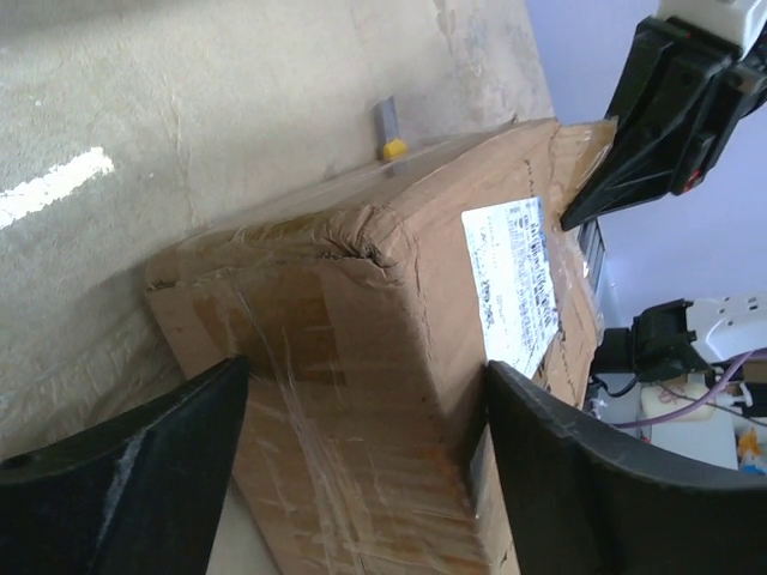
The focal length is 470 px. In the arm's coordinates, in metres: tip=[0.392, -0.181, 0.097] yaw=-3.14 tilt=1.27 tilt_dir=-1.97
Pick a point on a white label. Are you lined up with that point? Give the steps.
White label: at (505, 234)
Spot straight below the gripper: (365, 368)
Error right in the image: about 0.045 m
Error up in the image: about 0.052 m
Image right, in the arm's axes = (cos(yaw), sin(yaw)) = (cos(-3.14), sin(-3.14)) = (-1.000, -0.002)
Image up, in the arm's axes = (-sin(yaw), cos(yaw)) = (0.002, -1.000)
Move = error right * image right + error up * image up = 0.045 * (-1.000, -0.002) + 0.052 * (0.002, -1.000) = (-0.045, -0.052) m
Goal = tip + move = (0.392, -0.181) + (-0.045, -0.052) = (0.347, -0.233) m
Length of the move = sqrt((-0.045)^2 + (-0.052)^2) = 0.069 m
Lined up (within 0.02 m)? 0.069 >= 0.02, so no
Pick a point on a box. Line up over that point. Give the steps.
Box: at (339, 284)
Spot straight below the gripper: (365, 368)
Error right in the image: about -0.035 m
Error up in the image: about 0.017 m
Image right, in the arm's axes = (cos(yaw), sin(yaw)) = (cos(-3.14), sin(-3.14)) = (-1.000, -0.002)
Image up, in the arm's axes = (-sin(yaw), cos(yaw)) = (0.002, -1.000)
Move = error right * image right + error up * image up = -0.035 * (-1.000, -0.002) + 0.017 * (0.002, -1.000) = (0.035, -0.017) m
Goal = tip + move = (0.392, -0.181) + (0.035, -0.017) = (0.427, -0.198) m
Length of the move = sqrt(0.035^2 + (-0.017)^2) = 0.039 m
Lined up before moving (within 0.02 m)? 0.039 >= 0.02, so no
